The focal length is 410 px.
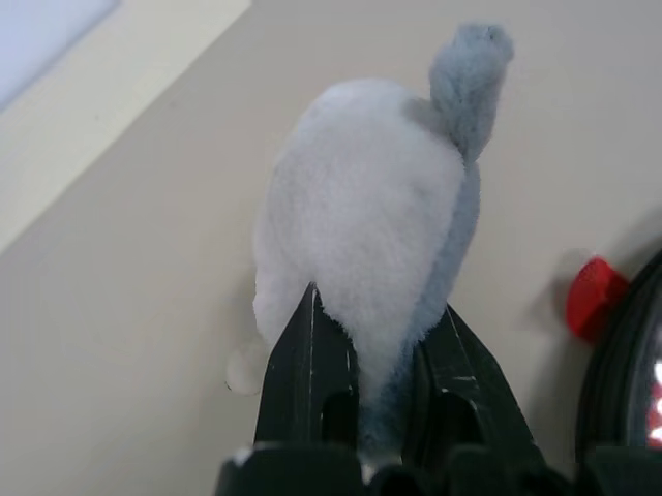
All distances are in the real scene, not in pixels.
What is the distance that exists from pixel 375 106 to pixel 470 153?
0.025 metres

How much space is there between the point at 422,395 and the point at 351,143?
2.08 inches

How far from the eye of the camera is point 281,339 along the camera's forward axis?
69 millimetres

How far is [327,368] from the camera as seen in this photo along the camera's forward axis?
62 mm

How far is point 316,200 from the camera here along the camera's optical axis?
90mm

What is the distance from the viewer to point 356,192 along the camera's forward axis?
0.079 m

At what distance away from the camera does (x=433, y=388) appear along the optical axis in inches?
2.43

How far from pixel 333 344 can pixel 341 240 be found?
0.020 metres

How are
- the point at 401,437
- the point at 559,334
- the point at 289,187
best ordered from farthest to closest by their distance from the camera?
the point at 559,334 → the point at 289,187 → the point at 401,437

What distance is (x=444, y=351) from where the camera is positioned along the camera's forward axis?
0.218 ft

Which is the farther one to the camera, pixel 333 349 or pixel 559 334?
pixel 559 334

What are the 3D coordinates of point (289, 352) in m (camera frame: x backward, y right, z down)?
(-0.066, -0.007, 0.017)

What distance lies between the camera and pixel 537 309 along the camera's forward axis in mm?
169

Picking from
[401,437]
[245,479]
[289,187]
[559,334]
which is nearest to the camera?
[245,479]

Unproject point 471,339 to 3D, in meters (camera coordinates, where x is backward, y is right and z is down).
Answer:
(-0.070, 0.025, 0.016)

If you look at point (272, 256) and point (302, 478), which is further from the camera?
point (272, 256)

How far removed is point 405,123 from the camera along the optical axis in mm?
79

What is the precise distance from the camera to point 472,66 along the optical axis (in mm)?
67

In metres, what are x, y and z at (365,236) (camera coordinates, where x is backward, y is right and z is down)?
(-0.072, 0.006, -0.002)

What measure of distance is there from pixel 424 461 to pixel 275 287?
0.063 meters

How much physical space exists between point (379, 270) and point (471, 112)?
0.032m

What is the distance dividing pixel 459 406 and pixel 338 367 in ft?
0.063
